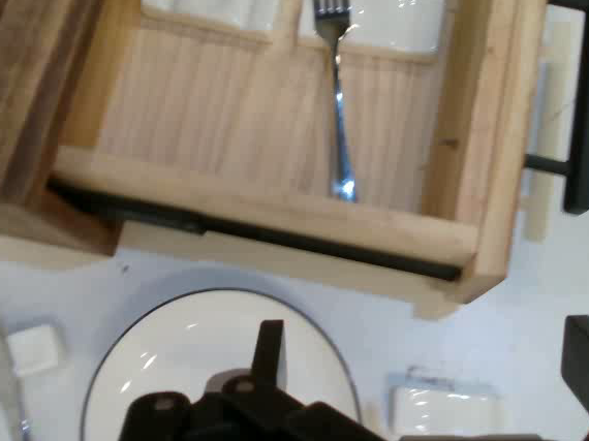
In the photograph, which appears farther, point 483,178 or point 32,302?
point 32,302

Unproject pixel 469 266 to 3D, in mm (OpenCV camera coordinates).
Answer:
(100, 27, 356)

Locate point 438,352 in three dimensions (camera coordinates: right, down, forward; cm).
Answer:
(10.0, 9.2, 43.3)

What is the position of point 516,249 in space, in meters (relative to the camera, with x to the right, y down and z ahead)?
(0.159, 0.021, 0.448)

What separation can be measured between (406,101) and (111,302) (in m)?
0.26

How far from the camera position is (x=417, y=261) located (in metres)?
0.39

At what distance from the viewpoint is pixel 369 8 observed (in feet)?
1.51

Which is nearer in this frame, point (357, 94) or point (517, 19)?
point (517, 19)

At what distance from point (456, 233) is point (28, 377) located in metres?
0.31

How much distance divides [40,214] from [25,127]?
0.161ft

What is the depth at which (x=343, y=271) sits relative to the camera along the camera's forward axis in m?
0.45

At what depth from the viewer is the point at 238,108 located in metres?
0.47

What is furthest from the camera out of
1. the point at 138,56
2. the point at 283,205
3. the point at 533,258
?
the point at 138,56

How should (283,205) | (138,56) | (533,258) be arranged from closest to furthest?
(283,205)
(533,258)
(138,56)

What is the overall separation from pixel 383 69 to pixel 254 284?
0.613 ft

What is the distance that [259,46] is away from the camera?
48.0cm

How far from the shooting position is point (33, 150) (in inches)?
13.79

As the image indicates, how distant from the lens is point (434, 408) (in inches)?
16.62

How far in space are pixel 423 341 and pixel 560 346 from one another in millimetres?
92

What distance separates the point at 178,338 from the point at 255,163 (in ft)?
0.45

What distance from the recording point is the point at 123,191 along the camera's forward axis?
1.204ft

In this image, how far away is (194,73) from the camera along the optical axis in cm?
47.9

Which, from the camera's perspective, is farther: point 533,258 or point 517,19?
point 533,258
